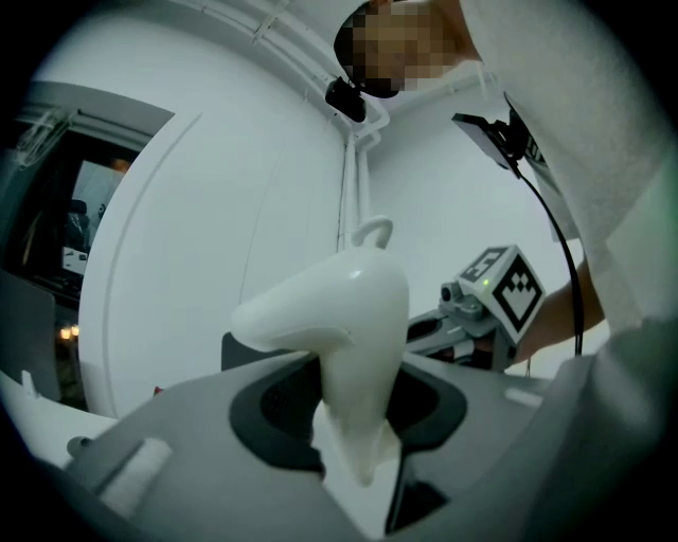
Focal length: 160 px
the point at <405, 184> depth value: 112 centimetres
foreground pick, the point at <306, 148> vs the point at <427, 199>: the point at <306, 148>
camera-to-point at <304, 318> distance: 7 centimetres
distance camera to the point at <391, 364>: 8 centimetres
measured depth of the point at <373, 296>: 7 centimetres
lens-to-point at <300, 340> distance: 8 centimetres
